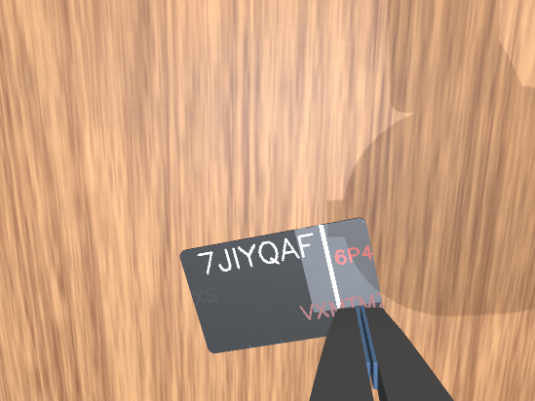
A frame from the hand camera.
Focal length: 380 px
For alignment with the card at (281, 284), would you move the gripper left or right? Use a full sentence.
Aligning the TCP with the card at (281, 284) requires a shift to the left.
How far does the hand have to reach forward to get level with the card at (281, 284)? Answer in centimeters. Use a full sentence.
The forward distance from the fingertips along the tool axis to the card at (281, 284) is 6.5 centimeters.
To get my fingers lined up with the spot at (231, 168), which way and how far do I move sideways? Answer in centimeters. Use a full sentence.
The horizontal offset in the image from the tool tip to the spot at (231, 168) is 4.9 centimeters to the left.
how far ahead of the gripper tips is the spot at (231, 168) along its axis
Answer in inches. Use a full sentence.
The fingertips would draw even with the spot at (231, 168) after a forward move of 2.5 inches.
